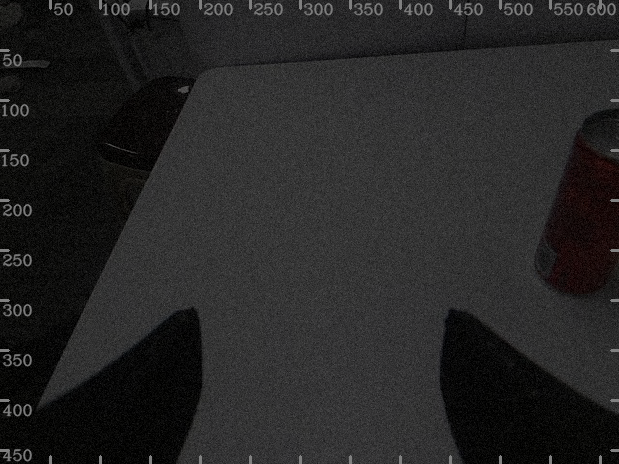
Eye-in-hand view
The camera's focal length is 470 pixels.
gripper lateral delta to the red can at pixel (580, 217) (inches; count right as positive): +7
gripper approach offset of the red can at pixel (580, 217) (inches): 8
